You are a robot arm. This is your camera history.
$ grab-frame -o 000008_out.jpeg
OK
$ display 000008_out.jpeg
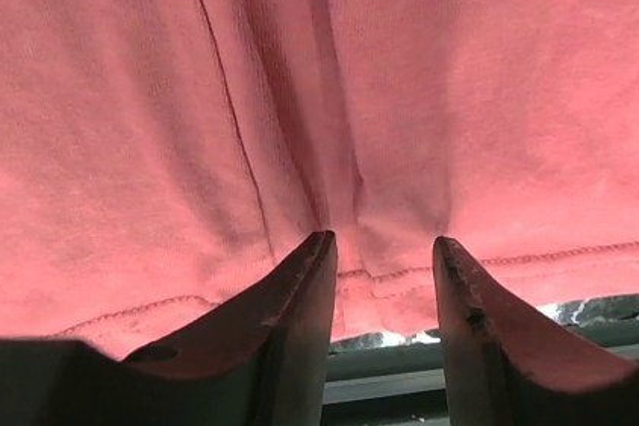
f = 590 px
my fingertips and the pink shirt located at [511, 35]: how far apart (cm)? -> 6.1 cm
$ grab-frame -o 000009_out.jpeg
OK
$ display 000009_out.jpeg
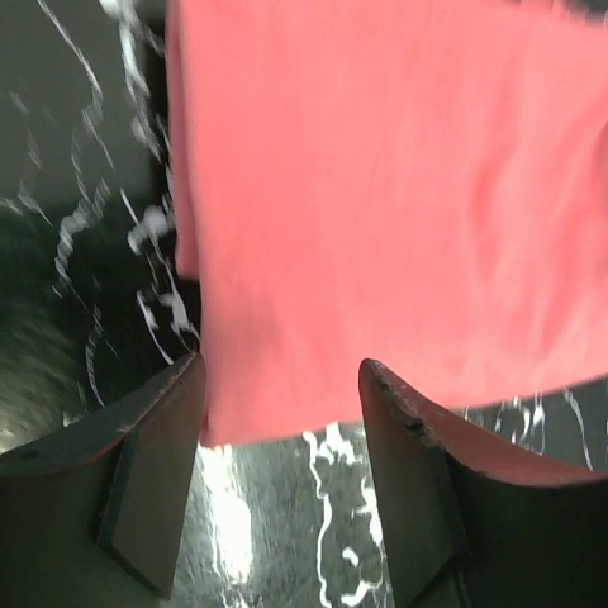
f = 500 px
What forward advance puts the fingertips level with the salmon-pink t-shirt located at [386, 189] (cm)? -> 9.6 cm
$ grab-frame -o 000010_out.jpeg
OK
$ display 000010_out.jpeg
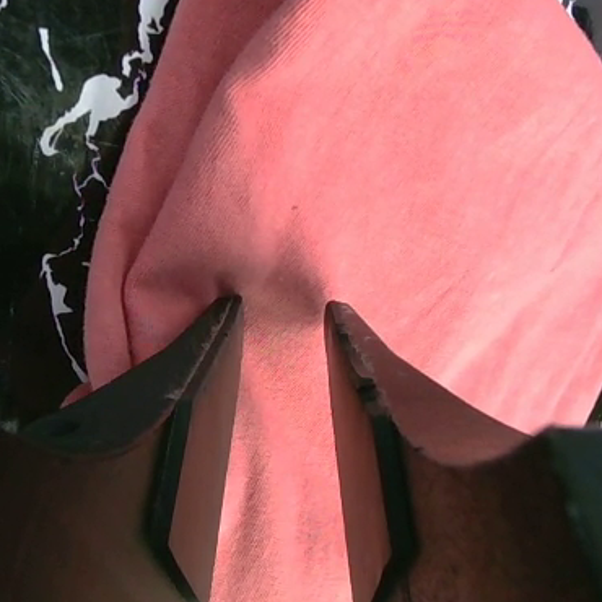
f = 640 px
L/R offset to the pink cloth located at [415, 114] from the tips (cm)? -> 3.5 cm right
